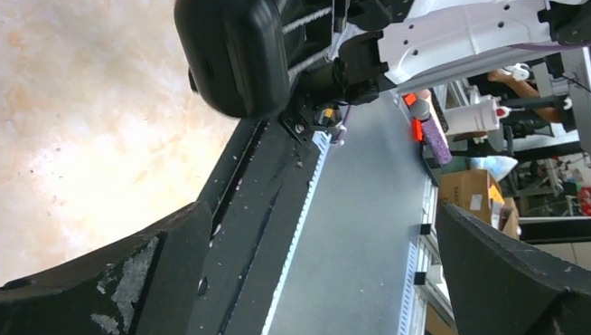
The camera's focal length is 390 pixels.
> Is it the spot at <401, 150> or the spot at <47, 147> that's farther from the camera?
spot at <401, 150>
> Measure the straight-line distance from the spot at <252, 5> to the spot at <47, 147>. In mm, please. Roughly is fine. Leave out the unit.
262
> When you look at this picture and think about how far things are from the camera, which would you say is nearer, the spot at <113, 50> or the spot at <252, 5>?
spot at <252, 5>
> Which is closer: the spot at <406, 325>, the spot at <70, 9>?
spot at <70, 9>
